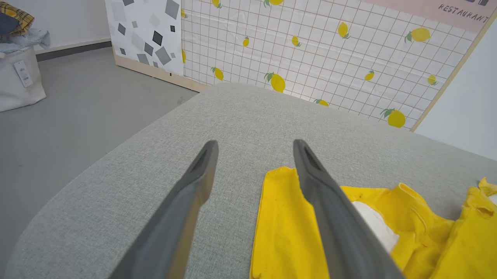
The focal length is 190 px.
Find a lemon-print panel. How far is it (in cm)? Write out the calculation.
Position in the image: (330, 58)
Endpoints: (182, 20), (447, 78)
Size in the image = sqrt((447 - 182)^2 + (78 - 20)^2) = 271 px
Real size ≈ 120.8 cm
Depth = focal length * real size / size in the image = 190 * 120.8 / 271 = 84.7 cm
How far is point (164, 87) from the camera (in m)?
1.138
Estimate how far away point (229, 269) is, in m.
0.162
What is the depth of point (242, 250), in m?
0.174
